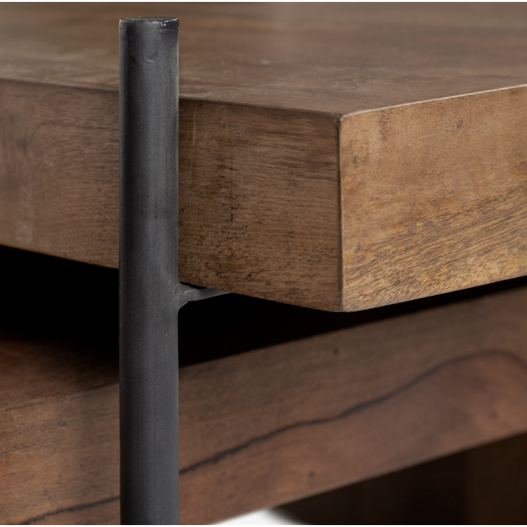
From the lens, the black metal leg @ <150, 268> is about 41.4 centimetres away.
